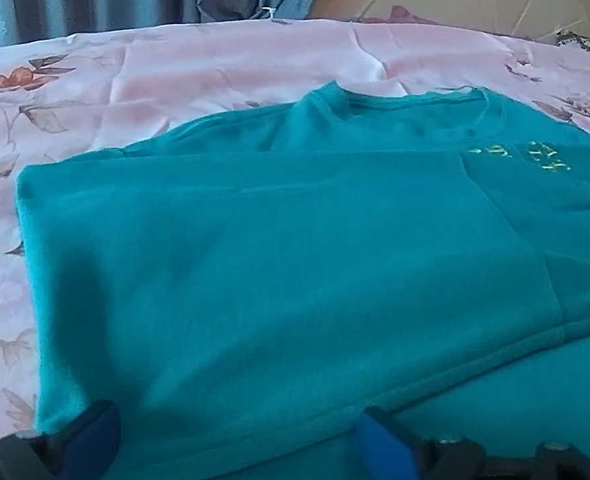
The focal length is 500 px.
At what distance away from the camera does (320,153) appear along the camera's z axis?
28.3cm

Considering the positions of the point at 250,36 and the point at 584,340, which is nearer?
the point at 584,340

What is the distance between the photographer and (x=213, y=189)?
0.793ft

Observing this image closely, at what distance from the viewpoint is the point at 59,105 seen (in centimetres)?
29.9

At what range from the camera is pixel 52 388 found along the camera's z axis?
13.6 cm

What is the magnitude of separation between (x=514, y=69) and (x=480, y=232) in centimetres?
42.2

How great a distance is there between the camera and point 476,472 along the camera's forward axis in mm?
84

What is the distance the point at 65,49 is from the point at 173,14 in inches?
44.12

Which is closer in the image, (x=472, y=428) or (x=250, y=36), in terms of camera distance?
(x=472, y=428)

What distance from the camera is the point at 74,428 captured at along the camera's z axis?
102mm

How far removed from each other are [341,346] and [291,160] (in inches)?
5.17

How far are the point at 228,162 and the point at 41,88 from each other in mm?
171

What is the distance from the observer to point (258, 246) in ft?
0.695

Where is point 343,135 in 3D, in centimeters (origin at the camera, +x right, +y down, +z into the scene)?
(3.2, -6.8, 31.8)

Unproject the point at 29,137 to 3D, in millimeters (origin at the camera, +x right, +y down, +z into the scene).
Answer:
(-159, -66, 268)

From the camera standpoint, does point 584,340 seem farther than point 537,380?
Yes

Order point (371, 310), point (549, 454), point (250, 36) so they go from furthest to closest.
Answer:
1. point (250, 36)
2. point (371, 310)
3. point (549, 454)

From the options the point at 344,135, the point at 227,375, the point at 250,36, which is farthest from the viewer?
the point at 250,36

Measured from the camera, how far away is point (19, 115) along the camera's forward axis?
28.3 centimetres

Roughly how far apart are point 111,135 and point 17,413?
0.632ft

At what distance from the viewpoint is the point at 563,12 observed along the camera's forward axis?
182.9cm

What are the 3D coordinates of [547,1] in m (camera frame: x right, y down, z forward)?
(1.108, -1.050, 1.772)

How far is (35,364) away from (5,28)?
4.698 ft
